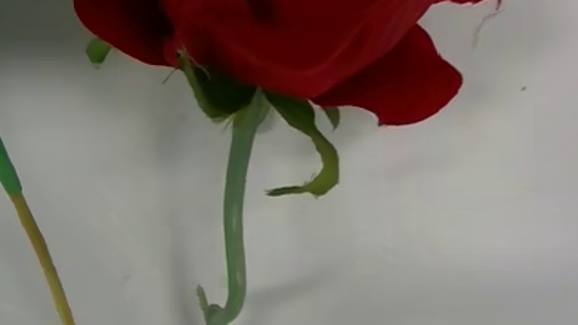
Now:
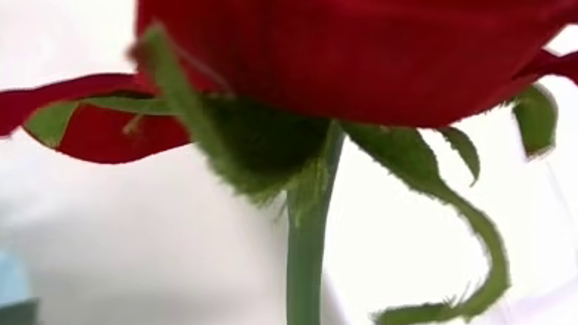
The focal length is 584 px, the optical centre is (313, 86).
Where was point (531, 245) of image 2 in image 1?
out of view
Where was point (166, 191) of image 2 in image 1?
out of view
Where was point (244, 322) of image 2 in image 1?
out of view
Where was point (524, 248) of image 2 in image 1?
out of view
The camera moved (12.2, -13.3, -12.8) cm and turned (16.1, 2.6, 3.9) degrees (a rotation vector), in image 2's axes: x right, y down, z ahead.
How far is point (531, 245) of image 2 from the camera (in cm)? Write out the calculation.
Same point in image 1: out of view, so can't triangulate
Estimated depth ~ 28.7 cm
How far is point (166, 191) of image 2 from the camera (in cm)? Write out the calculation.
Same point in image 1: out of view, so can't triangulate
Estimated depth ~ 28.9 cm
